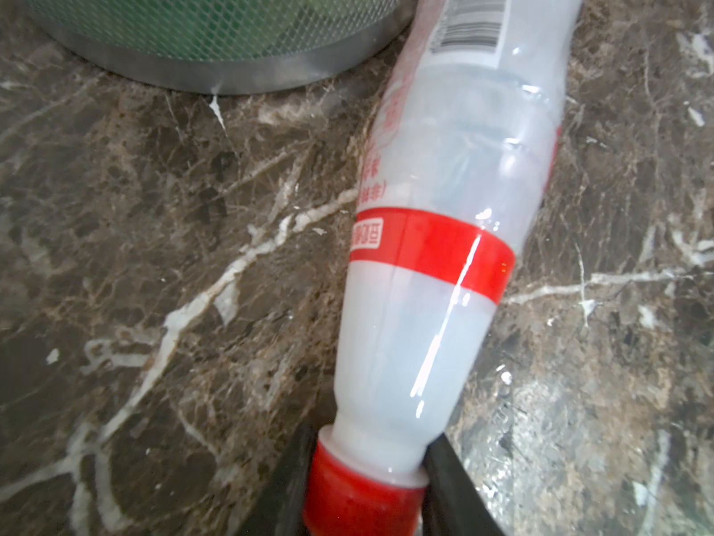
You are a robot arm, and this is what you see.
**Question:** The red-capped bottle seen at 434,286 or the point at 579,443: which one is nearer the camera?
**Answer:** red-capped bottle seen at 434,286

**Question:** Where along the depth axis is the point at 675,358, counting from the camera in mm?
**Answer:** 117

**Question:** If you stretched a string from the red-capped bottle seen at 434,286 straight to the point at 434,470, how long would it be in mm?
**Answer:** 42

